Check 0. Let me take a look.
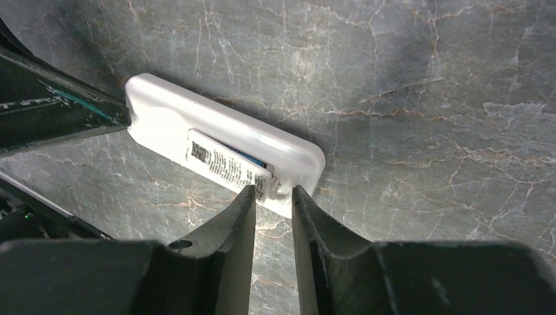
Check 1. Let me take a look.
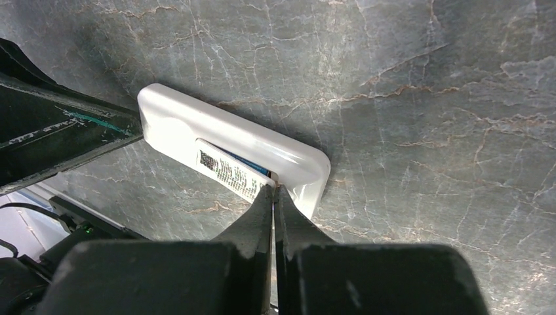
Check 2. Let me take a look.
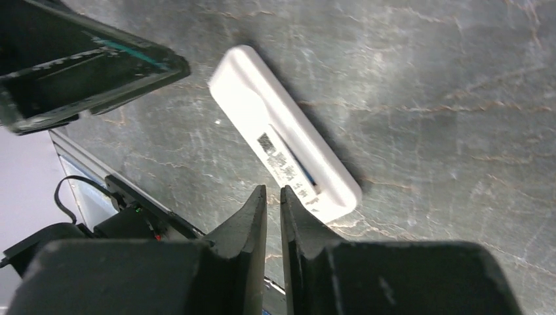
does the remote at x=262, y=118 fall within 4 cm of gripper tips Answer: no
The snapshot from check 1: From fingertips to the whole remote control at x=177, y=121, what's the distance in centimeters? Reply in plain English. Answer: The distance separating the whole remote control at x=177, y=121 from the fingertips is 7.2 cm.
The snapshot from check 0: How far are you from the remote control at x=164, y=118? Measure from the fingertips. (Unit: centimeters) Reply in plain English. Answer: Measured from the fingertips, the remote control at x=164, y=118 is 8.1 cm away.
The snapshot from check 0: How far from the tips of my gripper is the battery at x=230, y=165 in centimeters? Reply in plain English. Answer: The straight-line distance between the gripper tips and the battery at x=230, y=165 is 2.9 cm.
